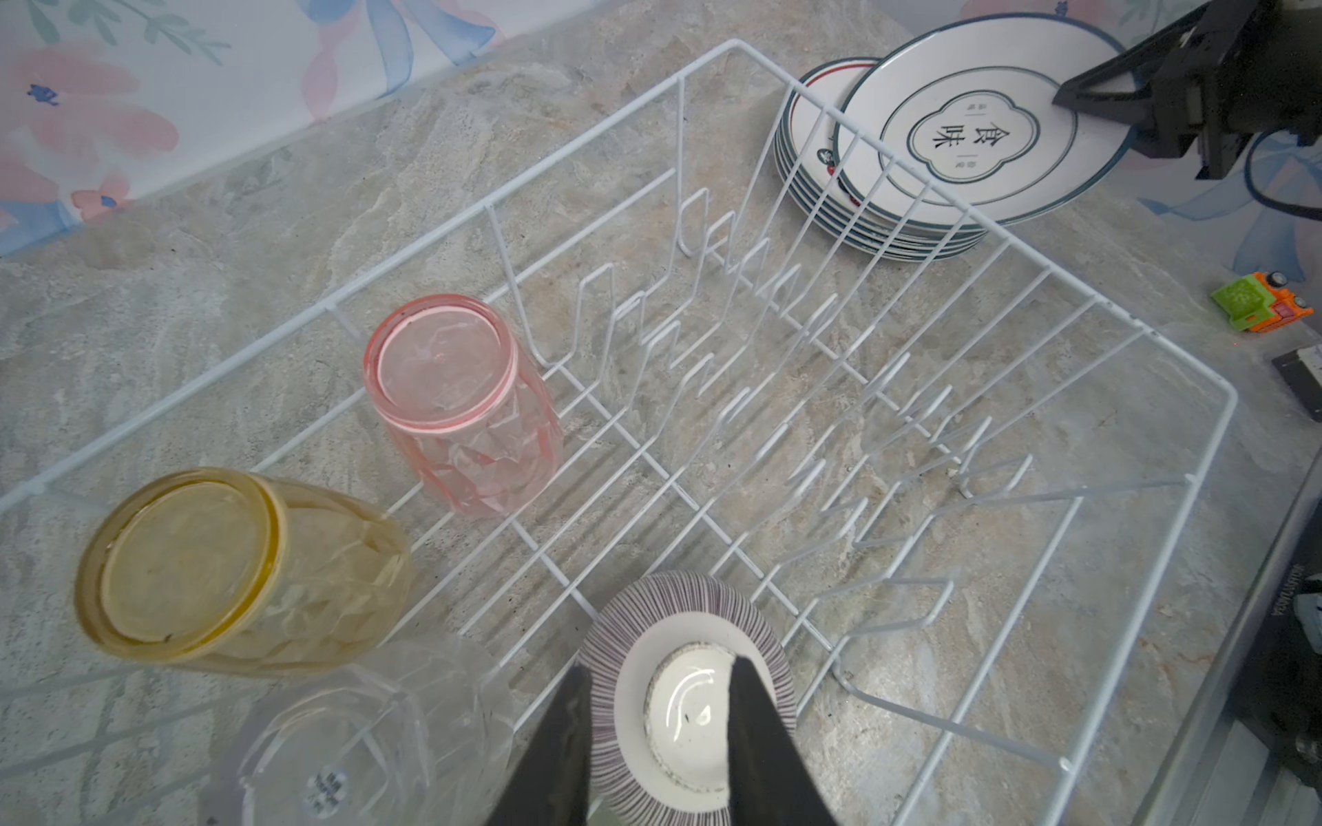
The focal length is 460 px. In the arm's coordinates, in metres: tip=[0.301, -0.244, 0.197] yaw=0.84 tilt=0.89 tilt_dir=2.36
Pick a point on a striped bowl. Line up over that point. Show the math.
Striped bowl: at (687, 701)
Spot straight below the gripper: (629, 669)
Error right in the picture ≈ 0.023 m
Error up in the picture ≈ -0.010 m
Picture right, in the arm's axes = (cos(yaw), sin(yaw)) = (cos(0.84), sin(0.84)) = (0.667, 0.745)
Picture up, in the arm's axes = (-sin(yaw), cos(yaw)) = (-0.745, 0.667)
Move = error right × picture right + error up × picture up = 0.023 × (0.667, 0.745) + (-0.010) × (-0.745, 0.667) = (0.023, 0.010) m
Goal = tip + move = (0.301, -0.244) + (0.023, 0.010) = (0.324, -0.234) m
Length of the move = √(0.023² + 0.010²) = 0.025 m
Already lined up (within 0.02 m)? 0.025 ≥ 0.02, so no
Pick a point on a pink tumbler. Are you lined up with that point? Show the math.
Pink tumbler: at (458, 408)
Spot straight below the gripper: (629, 669)
Error right in the picture ≈ -0.072 m
Error up in the picture ≈ 0.090 m
Picture right, in the arm's axes = (cos(yaw), sin(yaw)) = (cos(0.84), sin(0.84)) = (0.667, 0.745)
Picture up, in the arm's axes = (-sin(yaw), cos(yaw)) = (-0.745, 0.667)
Move = error right × picture right + error up × picture up = -0.072 × (0.667, 0.745) + 0.090 × (-0.745, 0.667) = (-0.115, 0.006) m
Goal = tip + move = (0.301, -0.244) + (-0.115, 0.006) = (0.186, -0.238) m
Length of the move = √((-0.115)² + 0.006²) = 0.115 m
Lined up (within 0.02 m)? 0.115 ≥ 0.02, so no
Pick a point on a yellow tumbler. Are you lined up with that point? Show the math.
Yellow tumbler: at (229, 572)
Spot straight below the gripper: (629, 669)
Error right in the picture ≈ -0.140 m
Error up in the picture ≈ 0.032 m
Picture right, in the arm's axes = (cos(yaw), sin(yaw)) = (cos(0.84), sin(0.84)) = (0.667, 0.745)
Picture up, in the arm's axes = (-sin(yaw), cos(yaw)) = (-0.745, 0.667)
Move = error right × picture right + error up × picture up = -0.140 × (0.667, 0.745) + 0.032 × (-0.745, 0.667) = (-0.117, -0.083) m
Goal = tip + move = (0.301, -0.244) + (-0.117, -0.083) = (0.184, -0.327) m
Length of the move = √((-0.117)² + (-0.083)²) = 0.143 m
Lined up (within 0.02 m)? 0.143 ≥ 0.02, so no
